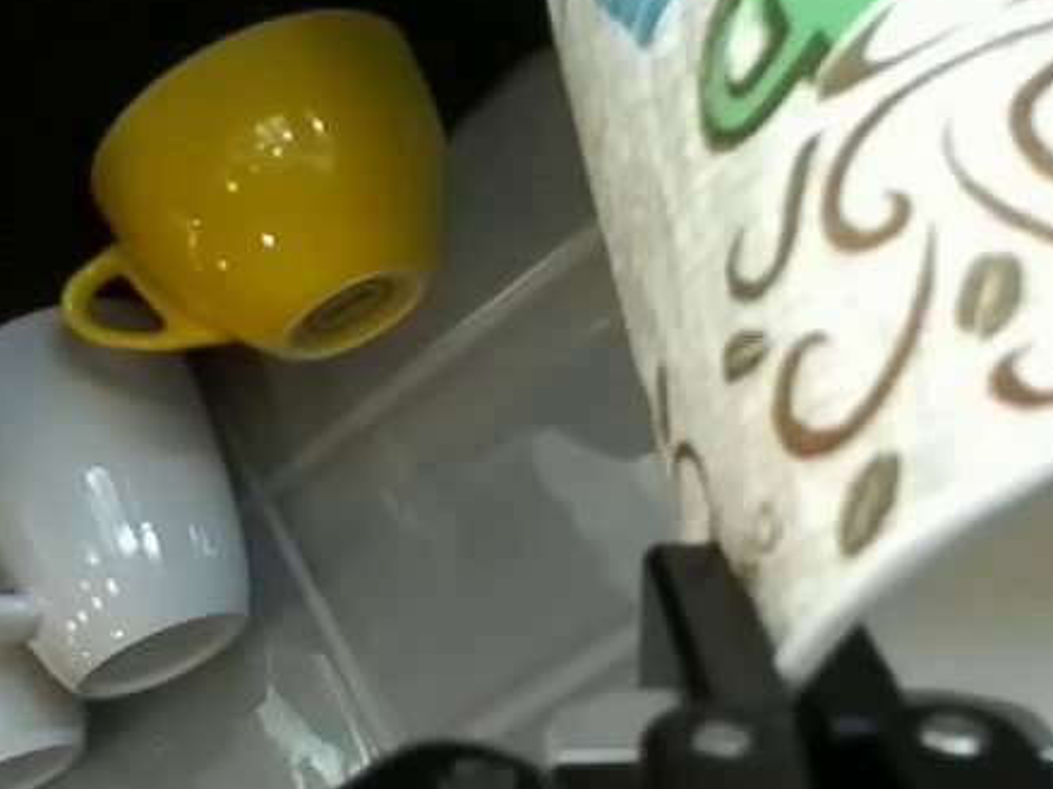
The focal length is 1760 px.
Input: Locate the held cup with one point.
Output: <1044, 130>
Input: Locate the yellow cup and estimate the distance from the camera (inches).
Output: <277, 169>, 16.8 inches
